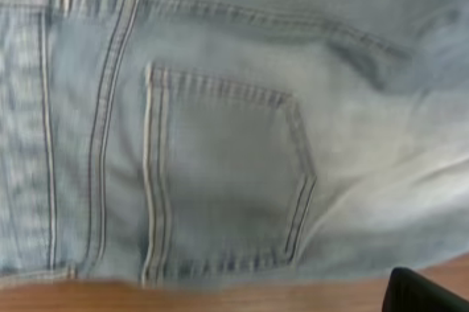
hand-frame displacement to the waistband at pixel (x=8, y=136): 10 cm to the left, 3 cm down and 15 cm forward
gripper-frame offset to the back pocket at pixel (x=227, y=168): 3 cm to the right, 7 cm down and 18 cm forward
